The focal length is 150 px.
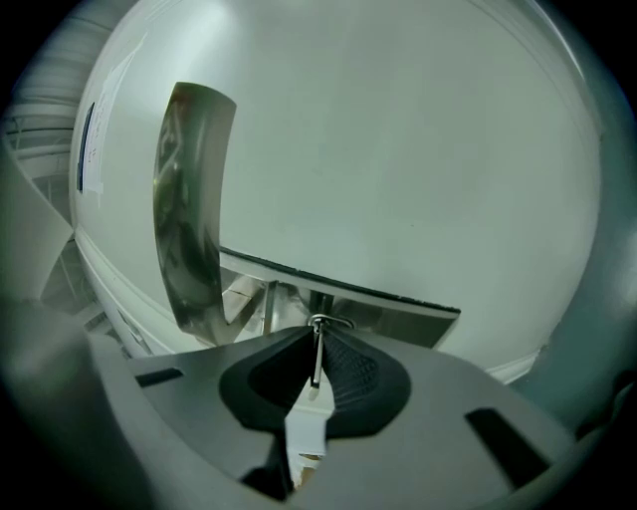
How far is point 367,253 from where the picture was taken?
4.01 inches

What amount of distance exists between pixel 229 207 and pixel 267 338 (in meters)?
0.094

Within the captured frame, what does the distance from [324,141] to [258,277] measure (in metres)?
0.101

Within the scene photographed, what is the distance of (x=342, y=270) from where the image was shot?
0.353 ft

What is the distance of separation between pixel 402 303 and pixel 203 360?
0.436 ft

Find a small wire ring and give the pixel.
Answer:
[320,322]

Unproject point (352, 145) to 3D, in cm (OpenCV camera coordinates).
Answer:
(2.0, -6.5, 8.0)

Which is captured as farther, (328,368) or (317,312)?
(317,312)

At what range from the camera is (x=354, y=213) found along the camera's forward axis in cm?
9.4

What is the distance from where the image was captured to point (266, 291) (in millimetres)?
107

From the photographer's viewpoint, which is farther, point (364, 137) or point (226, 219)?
point (226, 219)

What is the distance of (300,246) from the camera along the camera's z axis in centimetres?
10.5

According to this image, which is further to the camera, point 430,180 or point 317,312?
point 317,312

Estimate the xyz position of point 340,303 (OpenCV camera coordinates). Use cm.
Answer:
(1.6, 3.8, 10.8)

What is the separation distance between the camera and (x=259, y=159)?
0.087 metres

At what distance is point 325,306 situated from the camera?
0.120m

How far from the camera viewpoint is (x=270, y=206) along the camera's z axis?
97 mm

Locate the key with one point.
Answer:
(317,364)

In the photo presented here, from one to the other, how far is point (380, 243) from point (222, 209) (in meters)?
0.118
